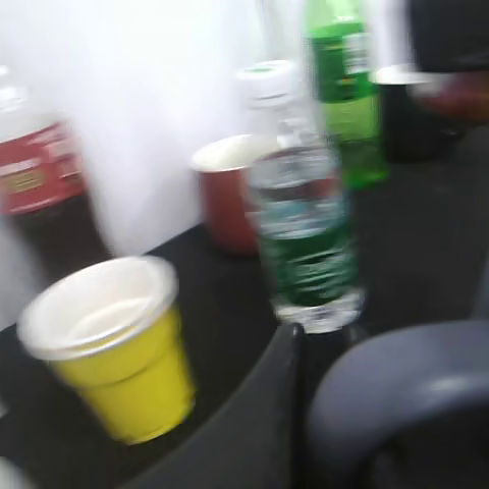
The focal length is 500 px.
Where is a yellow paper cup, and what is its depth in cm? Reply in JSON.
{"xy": [116, 362], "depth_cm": 23.5}
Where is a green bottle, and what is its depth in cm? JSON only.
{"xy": [346, 94], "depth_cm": 43.2}
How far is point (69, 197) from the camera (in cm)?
30.5
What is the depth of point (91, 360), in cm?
23.0
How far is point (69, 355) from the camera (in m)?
0.229
